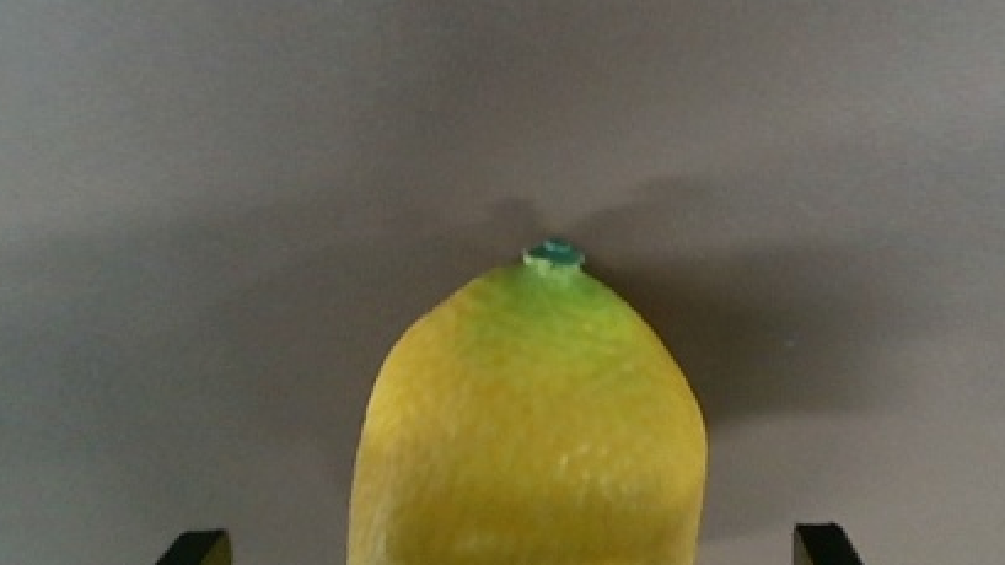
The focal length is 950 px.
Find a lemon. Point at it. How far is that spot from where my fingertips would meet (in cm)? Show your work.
Where the fingertips would meet: pixel (516, 539), depth ~ 16.4 cm
Lemon: pixel (531, 458), depth ~ 14.4 cm
Forward = object depth - fingertip depth = 14.4 - 16.4 = -2.0 cm
Right of the fingertips ~ 0.4 cm
Down from the fingertips ~ -2.0 cm
Straight-line distance = sqrt(forward**2 + right**2 + down**2) = sqrt((-2.0)**2 + 0.4**2 + (-2.0)**2) = 2.9 cm
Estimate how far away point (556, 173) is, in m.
0.173
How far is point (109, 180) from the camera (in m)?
0.183
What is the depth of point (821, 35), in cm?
15.5
